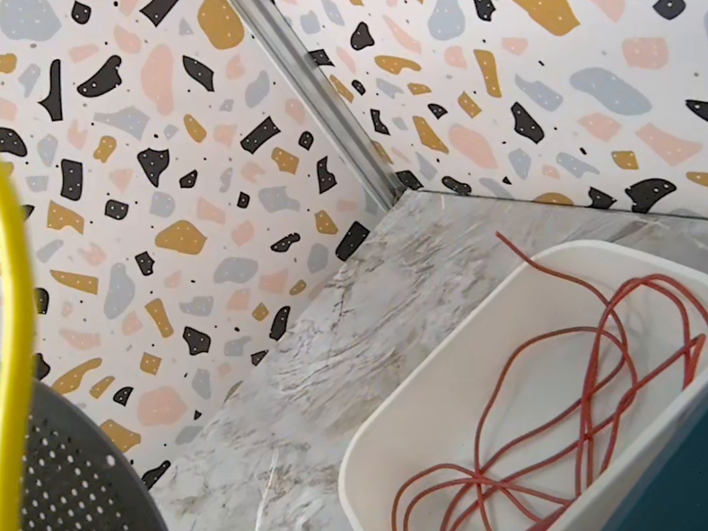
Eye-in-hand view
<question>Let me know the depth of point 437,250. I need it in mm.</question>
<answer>The camera is 675 mm from point 437,250.</answer>
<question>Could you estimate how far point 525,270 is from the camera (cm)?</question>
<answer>Somewhere near 46.0 cm.</answer>
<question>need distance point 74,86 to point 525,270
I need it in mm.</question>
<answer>About 528 mm, straight-line.</answer>
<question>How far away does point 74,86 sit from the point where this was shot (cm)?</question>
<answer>I'd say 66.6 cm.</answer>
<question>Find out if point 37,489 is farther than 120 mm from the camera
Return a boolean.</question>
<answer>true</answer>
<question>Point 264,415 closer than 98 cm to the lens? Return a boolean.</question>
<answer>true</answer>
